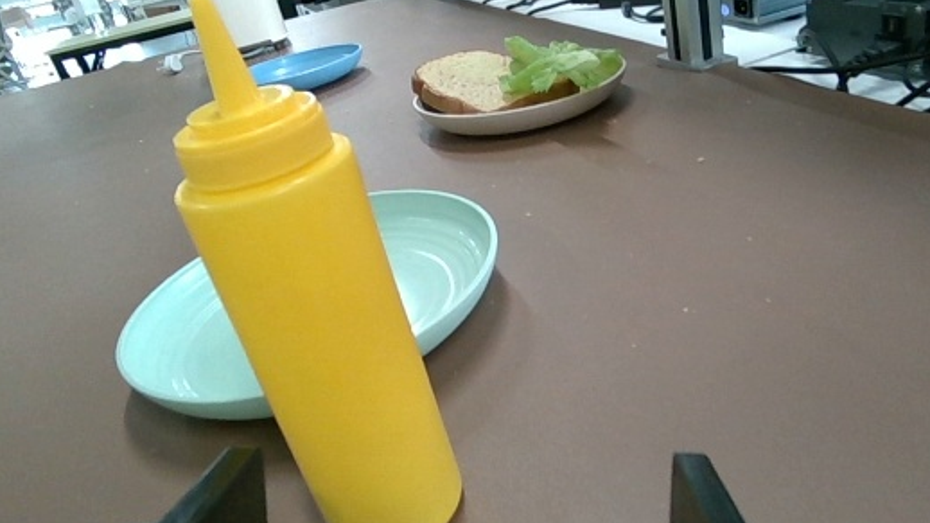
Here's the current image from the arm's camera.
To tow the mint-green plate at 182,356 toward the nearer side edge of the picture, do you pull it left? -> Yes.
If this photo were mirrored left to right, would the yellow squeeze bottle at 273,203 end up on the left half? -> No.
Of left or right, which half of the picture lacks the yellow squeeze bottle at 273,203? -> Right.
